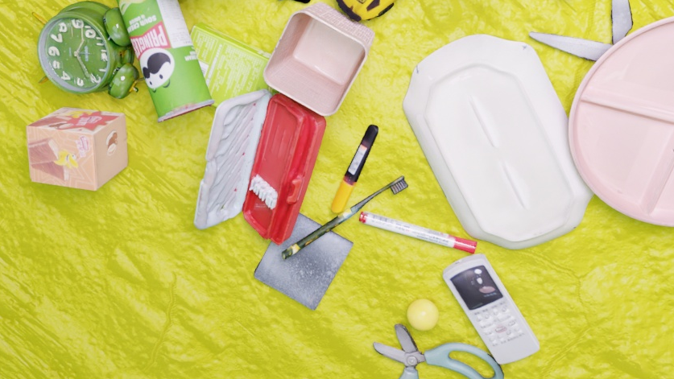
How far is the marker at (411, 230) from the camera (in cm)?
91.2
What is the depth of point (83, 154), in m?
0.920
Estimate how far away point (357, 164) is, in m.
0.900
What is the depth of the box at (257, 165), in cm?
87.6
